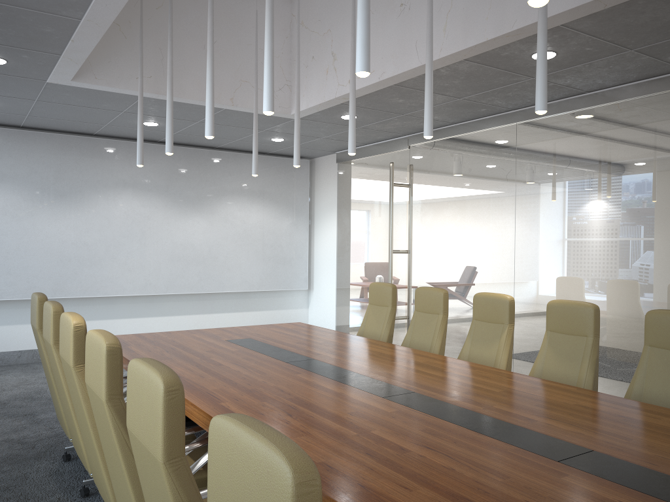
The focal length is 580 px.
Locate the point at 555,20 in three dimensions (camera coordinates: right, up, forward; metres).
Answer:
(1.62, 1.70, 4.27)

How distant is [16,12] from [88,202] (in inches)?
196

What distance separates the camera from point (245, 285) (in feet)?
34.1

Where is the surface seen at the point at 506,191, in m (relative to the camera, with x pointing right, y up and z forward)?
(2.15, 0.74, 7.25)

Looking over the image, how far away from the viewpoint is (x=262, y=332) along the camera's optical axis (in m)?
6.08

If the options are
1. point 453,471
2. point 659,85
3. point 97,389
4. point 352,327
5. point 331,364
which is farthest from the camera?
point 352,327

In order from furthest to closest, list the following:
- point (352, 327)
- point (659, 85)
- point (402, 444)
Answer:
point (352, 327) → point (659, 85) → point (402, 444)

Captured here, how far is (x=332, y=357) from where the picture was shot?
4736mm

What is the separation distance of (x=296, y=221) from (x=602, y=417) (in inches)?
324

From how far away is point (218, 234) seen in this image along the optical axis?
10.1 meters

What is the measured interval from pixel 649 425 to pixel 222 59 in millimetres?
5873

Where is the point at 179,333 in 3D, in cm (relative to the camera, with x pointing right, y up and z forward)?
(-160, -84, 596)

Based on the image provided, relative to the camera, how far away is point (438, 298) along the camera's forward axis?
18.8ft

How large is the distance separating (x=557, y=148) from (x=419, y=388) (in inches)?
161

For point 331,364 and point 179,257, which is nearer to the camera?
point 331,364

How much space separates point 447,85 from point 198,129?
401 centimetres

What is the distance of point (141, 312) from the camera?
9.59 m

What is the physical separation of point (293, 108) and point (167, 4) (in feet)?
6.11

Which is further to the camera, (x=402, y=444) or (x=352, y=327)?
(x=352, y=327)

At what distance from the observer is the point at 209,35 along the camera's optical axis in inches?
174

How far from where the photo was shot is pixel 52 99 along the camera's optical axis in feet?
22.4

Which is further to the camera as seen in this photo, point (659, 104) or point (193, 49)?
point (193, 49)

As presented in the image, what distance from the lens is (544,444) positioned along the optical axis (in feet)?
8.85
